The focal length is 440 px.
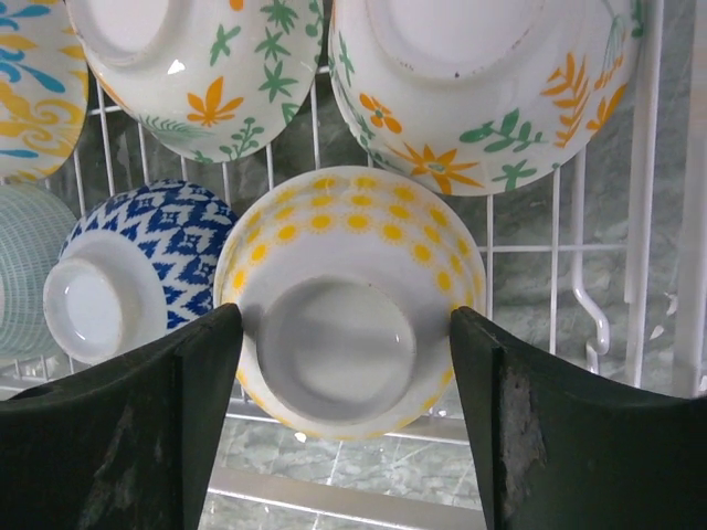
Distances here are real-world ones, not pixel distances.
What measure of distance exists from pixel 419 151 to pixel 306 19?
0.081 m

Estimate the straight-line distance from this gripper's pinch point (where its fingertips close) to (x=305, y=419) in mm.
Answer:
43

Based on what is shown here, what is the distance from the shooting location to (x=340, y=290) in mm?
141

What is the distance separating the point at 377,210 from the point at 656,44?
15.2cm

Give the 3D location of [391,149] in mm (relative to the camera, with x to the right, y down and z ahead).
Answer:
(12, -44, 169)

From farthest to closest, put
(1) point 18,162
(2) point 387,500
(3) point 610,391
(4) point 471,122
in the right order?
(1) point 18,162, (2) point 387,500, (4) point 471,122, (3) point 610,391

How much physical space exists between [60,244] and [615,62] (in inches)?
11.14

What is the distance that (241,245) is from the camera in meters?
0.166

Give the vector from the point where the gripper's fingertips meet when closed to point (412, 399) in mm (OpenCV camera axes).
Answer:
(21, 31, 3)

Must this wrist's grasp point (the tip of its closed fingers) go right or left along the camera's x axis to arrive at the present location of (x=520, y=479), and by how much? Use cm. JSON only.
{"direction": "right", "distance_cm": 3.6}

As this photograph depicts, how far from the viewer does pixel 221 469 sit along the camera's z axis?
187 millimetres

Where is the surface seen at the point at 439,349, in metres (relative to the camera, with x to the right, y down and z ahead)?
(0.026, 0.030, 0.148)

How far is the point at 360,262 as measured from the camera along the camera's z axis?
14.2 centimetres

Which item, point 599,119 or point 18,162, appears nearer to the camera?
point 599,119

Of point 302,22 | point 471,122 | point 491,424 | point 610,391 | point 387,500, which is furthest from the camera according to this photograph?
point 302,22

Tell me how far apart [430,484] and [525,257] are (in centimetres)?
14.8

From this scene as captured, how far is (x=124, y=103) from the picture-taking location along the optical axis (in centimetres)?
18.7

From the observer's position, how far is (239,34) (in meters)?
0.165

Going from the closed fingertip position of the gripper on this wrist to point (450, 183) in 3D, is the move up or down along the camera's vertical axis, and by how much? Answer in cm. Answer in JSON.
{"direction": "up", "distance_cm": 4.8}

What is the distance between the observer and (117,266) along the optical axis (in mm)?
188

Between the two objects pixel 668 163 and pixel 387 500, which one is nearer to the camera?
pixel 387 500

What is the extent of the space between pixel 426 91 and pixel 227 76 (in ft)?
0.279

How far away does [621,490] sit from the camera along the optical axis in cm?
6.1

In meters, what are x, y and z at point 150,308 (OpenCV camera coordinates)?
(-0.092, 0.020, 0.188)

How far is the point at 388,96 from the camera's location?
14.3 cm

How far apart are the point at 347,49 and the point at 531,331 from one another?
0.166m

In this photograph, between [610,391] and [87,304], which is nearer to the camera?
[610,391]
